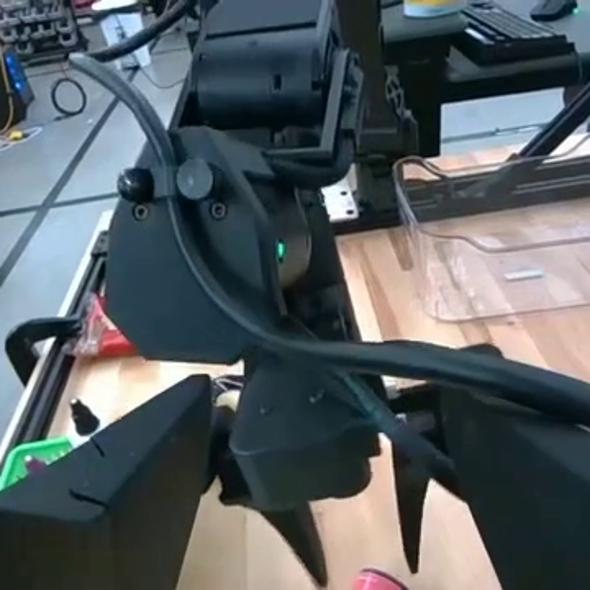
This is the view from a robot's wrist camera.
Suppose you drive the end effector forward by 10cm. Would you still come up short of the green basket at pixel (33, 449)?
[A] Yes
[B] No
[A]
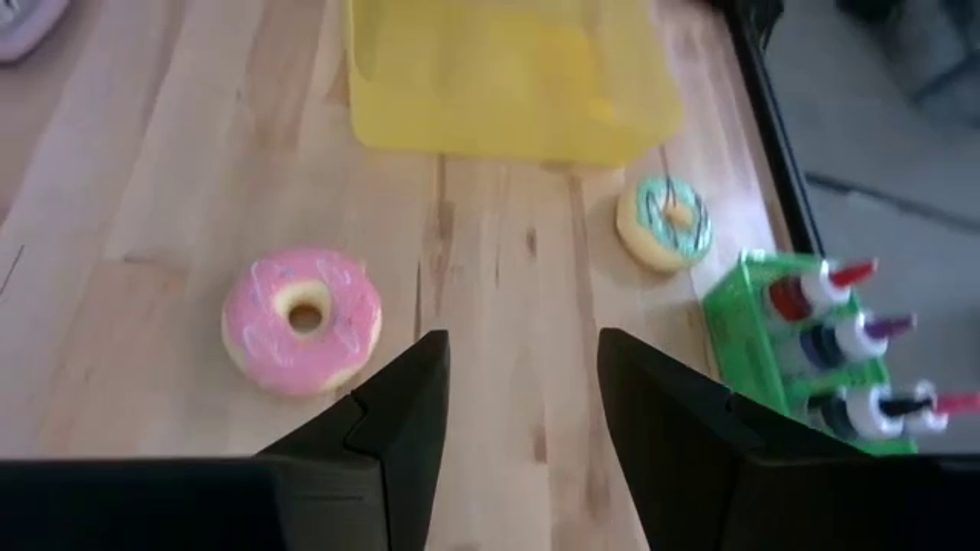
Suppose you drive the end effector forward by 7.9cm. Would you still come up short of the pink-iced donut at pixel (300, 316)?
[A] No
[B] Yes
[B]
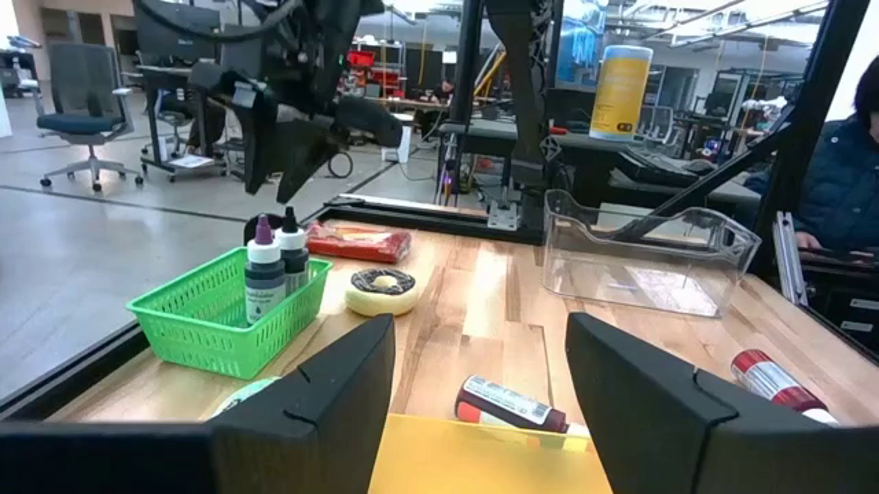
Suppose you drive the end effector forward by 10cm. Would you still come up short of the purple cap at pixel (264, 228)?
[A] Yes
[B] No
[A]
